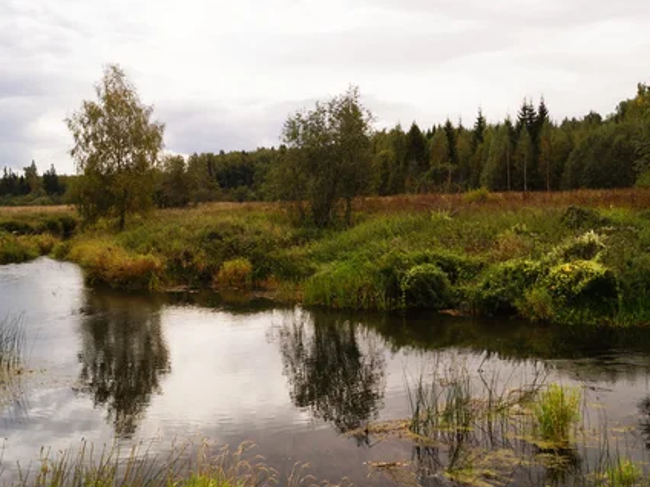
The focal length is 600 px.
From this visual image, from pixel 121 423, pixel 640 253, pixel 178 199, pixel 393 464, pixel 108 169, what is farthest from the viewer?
pixel 178 199

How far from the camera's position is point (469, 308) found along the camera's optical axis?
59.6 feet

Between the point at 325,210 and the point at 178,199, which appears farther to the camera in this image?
the point at 178,199

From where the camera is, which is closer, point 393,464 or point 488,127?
point 393,464

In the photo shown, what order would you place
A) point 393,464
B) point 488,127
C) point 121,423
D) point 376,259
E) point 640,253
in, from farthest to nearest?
point 488,127 → point 376,259 → point 640,253 → point 121,423 → point 393,464

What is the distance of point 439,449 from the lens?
8539mm

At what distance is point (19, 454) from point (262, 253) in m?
17.0

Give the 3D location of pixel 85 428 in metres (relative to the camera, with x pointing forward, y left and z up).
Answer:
(9.95, 3.84, -2.95)

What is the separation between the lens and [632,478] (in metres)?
6.97

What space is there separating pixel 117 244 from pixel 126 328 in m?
14.7

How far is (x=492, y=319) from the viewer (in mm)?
17501

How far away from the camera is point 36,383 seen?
488 inches

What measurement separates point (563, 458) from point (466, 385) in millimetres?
2844

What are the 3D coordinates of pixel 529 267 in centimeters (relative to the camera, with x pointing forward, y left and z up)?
(1776, -608, -70)

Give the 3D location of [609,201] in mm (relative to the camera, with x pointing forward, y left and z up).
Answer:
(27338, -13129, 1945)

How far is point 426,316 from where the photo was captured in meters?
18.4

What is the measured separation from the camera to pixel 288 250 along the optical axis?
2567 centimetres

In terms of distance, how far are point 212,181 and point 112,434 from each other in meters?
62.1

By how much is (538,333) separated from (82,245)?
27.1 meters

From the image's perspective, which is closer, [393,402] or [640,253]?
[393,402]

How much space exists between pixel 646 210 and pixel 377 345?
15.4m

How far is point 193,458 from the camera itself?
27.8ft

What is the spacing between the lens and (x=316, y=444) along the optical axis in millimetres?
9030
